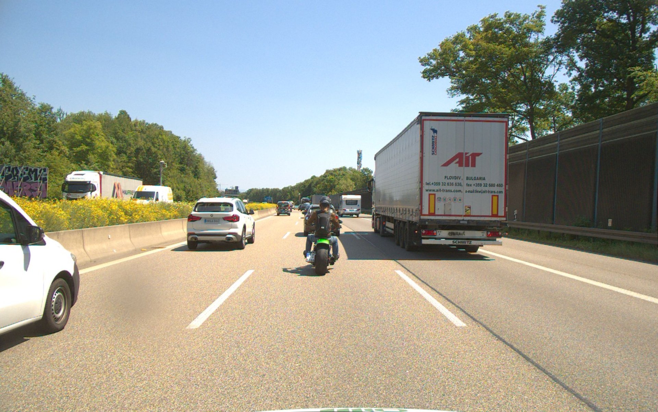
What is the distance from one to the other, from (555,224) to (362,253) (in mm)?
11074

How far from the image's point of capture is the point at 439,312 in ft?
26.0

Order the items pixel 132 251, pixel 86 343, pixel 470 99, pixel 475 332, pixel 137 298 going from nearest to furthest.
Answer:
pixel 86 343
pixel 475 332
pixel 137 298
pixel 132 251
pixel 470 99

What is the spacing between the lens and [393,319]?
7.37m

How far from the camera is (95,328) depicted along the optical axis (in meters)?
6.68

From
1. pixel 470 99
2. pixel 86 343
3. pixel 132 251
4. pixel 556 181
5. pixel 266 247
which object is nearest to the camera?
pixel 86 343

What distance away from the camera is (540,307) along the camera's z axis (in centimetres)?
840

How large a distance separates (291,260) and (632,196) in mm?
13603

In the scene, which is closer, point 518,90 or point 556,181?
point 556,181

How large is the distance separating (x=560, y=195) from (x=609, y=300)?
61.9 ft

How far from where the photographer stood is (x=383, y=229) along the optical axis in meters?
27.0

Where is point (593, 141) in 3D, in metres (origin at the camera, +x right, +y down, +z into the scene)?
(11.17, -2.50, 23.90)

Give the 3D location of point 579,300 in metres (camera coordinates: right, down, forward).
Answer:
(3.99, 1.52, 9.02)

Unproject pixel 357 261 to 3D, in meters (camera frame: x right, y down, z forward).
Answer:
(0.63, 1.50, 14.85)

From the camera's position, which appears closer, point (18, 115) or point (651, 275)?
point (651, 275)

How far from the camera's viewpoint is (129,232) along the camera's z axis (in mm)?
17277

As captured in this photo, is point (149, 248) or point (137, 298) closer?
point (137, 298)

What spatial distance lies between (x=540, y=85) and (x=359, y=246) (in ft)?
127

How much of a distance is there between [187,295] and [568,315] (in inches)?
232

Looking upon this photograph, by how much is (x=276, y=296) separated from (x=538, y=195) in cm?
2346

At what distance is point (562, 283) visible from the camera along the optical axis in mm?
10998

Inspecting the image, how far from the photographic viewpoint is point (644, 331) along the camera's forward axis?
22.3ft

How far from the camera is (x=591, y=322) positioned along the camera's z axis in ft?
23.9
